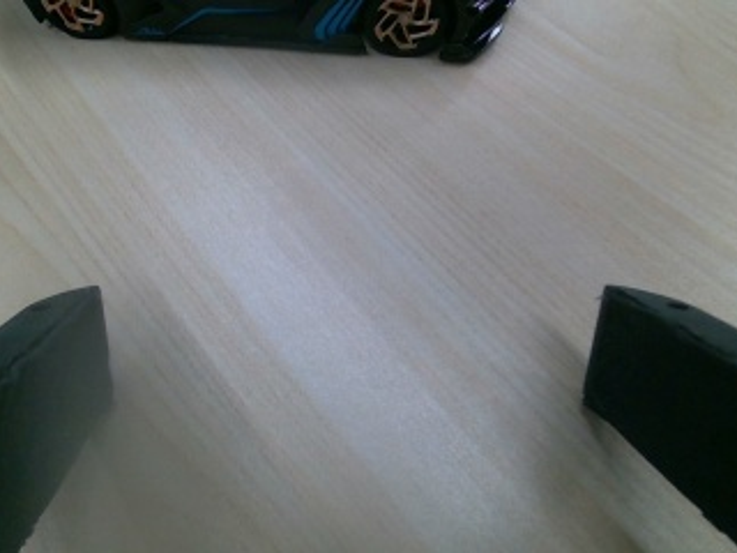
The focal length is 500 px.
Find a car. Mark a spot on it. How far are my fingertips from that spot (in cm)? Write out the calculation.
Where the fingertips would meet: at (341, 304), depth ≈ 11.2 cm
Car: at (408, 28), depth ≈ 13.1 cm
Forward = object depth − fingertip depth = 13.1 − 11.2 = 1.9 cm
Right of the fingertips ≈ 1.9 cm
Down from the fingertips ≈ -7.1 cm
Straight-line distance = √(forward² + right² + down²) = √(1.9² + 1.9² + (-7.1)²) = 7.6 cm
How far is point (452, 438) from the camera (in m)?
0.093
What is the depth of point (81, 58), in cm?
14.2
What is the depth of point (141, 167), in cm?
12.4
